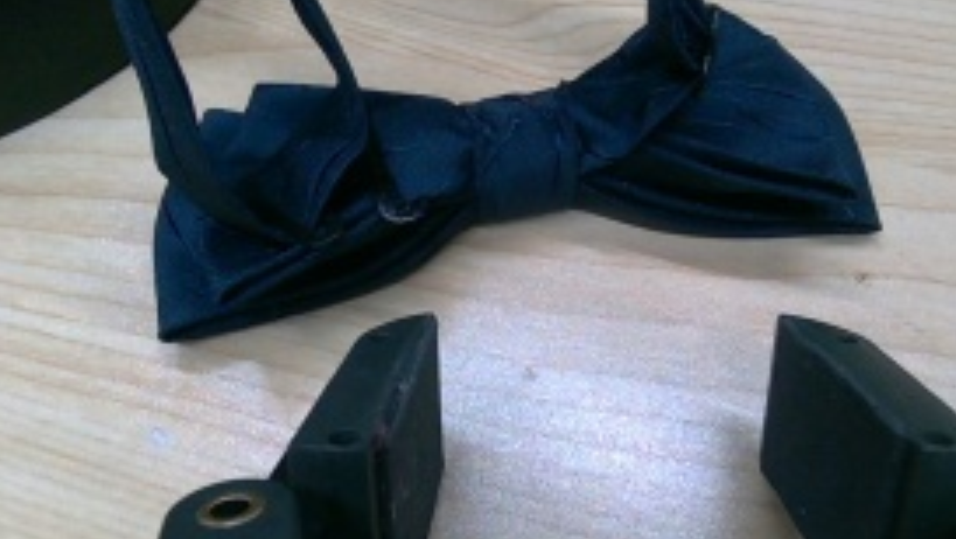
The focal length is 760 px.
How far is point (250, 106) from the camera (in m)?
0.129
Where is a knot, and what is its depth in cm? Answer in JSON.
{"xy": [523, 159], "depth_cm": 11.9}
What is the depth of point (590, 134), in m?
0.119
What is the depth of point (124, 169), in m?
0.136
